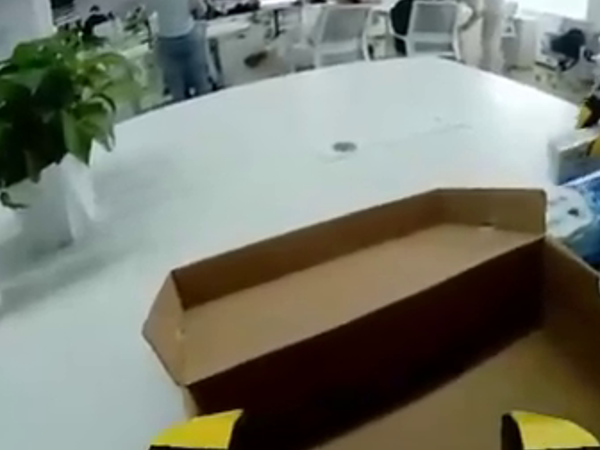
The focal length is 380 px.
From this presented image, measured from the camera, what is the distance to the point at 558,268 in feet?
0.82

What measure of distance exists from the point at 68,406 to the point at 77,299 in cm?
15.2

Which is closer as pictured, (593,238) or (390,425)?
(390,425)

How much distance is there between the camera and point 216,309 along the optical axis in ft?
1.04

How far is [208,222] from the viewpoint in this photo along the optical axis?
0.49 meters

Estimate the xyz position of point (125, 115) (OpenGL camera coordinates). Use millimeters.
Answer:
(-1470, 918, -2832)

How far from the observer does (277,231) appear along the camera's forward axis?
45.8cm

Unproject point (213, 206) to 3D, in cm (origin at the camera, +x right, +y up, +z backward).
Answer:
(-12.2, 2.7, -52.5)

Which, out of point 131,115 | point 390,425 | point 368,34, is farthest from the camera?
point 131,115

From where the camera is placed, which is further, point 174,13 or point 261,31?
point 261,31

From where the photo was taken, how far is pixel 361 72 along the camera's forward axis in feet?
3.47

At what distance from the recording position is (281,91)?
955 millimetres

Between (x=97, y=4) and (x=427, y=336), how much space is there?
708.9 centimetres

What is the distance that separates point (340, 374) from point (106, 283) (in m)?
0.33

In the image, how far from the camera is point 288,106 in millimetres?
847

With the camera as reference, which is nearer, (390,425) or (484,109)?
(390,425)

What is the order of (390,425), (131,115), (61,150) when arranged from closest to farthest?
(390,425), (61,150), (131,115)

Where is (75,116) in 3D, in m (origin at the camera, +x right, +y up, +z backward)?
(-0.283, 0.137, -0.399)

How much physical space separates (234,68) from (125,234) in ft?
9.42

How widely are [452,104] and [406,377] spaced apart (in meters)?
0.69

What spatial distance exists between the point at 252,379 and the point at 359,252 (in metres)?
0.19

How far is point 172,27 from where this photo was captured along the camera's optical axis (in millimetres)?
2354

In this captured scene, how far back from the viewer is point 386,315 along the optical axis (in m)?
0.23
